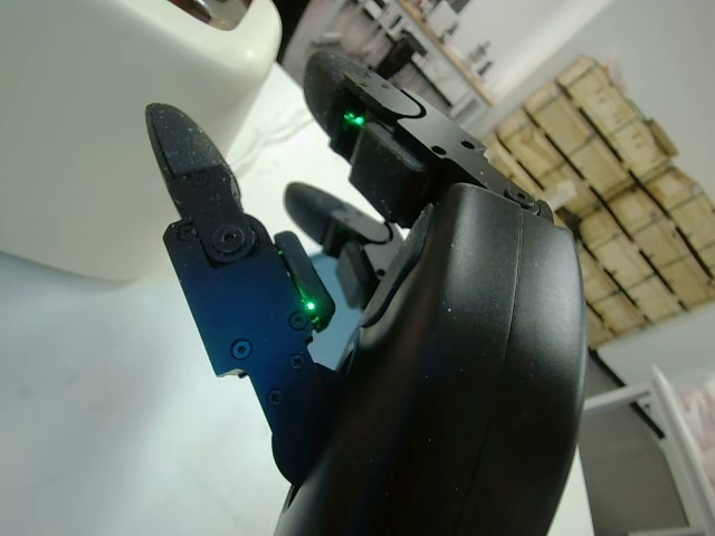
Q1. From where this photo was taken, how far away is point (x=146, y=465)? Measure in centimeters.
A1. Approximately 16 centimeters.

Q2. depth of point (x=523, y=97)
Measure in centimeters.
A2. Approximately 207 centimeters.

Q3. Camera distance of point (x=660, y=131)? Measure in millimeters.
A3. Approximately 1739 millimeters.

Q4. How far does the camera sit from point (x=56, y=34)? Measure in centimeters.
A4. Approximately 10 centimeters.

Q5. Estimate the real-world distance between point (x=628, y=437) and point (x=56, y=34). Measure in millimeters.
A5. Approximately 2915 millimeters.

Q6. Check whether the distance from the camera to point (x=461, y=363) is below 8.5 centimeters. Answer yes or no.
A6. Yes.

